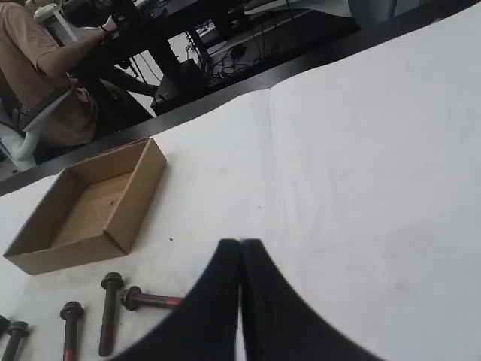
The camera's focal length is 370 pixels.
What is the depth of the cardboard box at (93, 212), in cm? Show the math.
True size ≈ 18.2 cm
Opposite edges: (55, 269), (144, 140)
Apparent size = √((144 - 55)² + (269 - 140)²) = 157 px
Distance from the camera = focal length × true size / apparent size = 370 × 18.2 / 157 = 42.9 cm
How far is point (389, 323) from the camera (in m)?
0.226
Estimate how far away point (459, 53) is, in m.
0.398
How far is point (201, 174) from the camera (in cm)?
43.6
